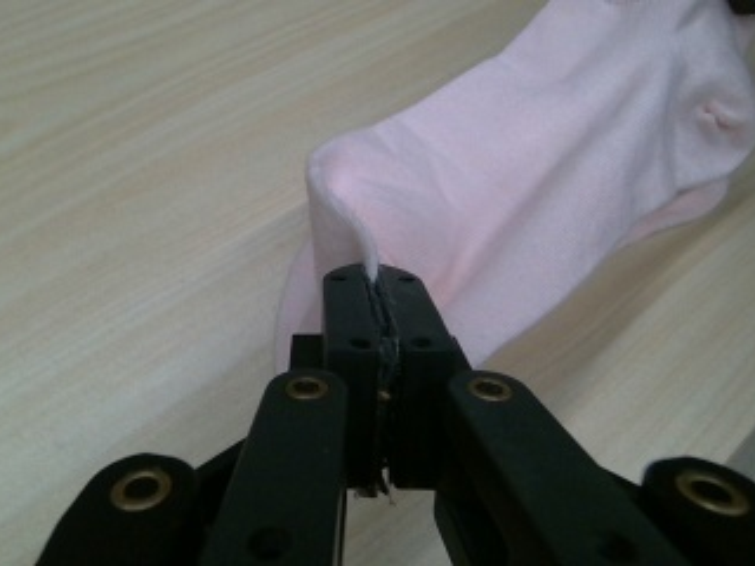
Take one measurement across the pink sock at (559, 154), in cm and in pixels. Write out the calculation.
Actual size ≈ 18.4 cm
Edge pixels: (276, 333), (753, 32)
Size in pixels = √((753 - 276)² + (333 - 32)²) = 564 px
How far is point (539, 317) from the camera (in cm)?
12.1
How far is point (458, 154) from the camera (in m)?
0.138
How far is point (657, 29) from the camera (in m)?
0.151
